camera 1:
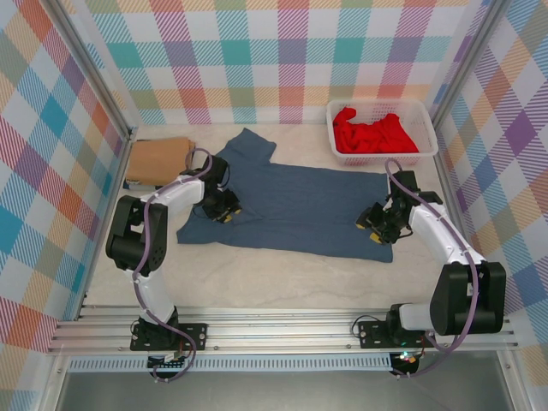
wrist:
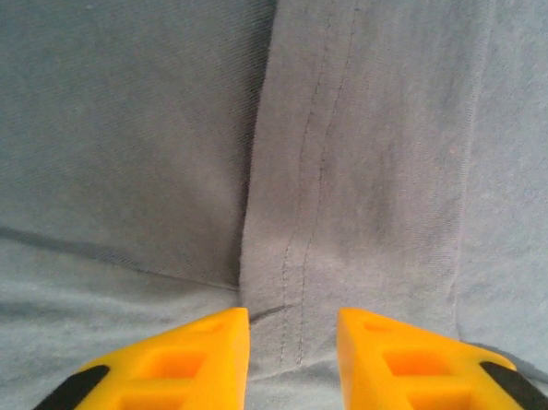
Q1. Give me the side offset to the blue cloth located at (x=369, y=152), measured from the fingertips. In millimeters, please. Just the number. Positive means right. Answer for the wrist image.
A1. 23

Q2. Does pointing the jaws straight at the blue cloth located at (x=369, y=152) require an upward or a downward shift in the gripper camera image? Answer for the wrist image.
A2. up

